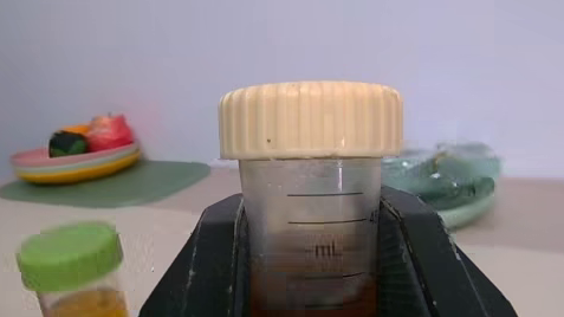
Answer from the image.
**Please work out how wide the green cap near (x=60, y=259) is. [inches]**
About 1.3 inches

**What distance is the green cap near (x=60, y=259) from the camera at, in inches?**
About 5.8 inches

